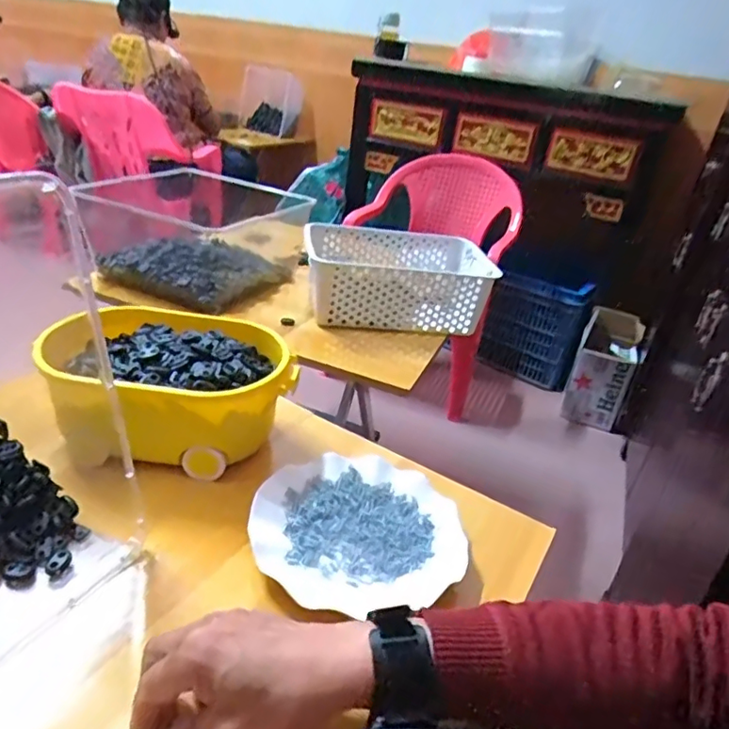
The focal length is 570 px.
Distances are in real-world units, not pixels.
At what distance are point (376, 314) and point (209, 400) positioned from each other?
43.4cm

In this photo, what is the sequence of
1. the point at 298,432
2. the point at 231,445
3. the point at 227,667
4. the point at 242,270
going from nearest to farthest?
the point at 227,667
the point at 231,445
the point at 298,432
the point at 242,270

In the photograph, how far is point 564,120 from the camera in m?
1.547

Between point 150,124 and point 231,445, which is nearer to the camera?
point 231,445

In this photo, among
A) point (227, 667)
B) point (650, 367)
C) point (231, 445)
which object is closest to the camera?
point (227, 667)

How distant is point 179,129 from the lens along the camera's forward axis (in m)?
2.153

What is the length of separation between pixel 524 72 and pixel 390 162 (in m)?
0.923

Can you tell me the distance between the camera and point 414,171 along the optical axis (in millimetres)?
1793

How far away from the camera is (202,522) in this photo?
1.733 feet

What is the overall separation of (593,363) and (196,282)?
125.6 cm

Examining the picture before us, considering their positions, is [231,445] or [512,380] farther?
[512,380]

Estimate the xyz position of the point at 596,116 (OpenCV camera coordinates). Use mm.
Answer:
(620, -663, 1509)

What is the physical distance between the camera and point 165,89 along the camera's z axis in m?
2.112

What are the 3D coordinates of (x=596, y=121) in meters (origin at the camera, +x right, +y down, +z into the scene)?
(0.629, -0.659, 1.531)

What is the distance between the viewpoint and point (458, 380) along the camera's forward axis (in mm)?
1869

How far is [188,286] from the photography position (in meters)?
0.887

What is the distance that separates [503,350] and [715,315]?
903 mm

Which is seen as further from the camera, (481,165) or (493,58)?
(493,58)

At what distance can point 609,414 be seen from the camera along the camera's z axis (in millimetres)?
1705

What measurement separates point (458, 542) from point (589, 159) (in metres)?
1.555

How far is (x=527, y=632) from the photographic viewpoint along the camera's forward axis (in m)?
0.343

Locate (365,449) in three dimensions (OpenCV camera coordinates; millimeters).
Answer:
(2, 95, 629)

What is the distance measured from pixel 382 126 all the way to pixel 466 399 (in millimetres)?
918
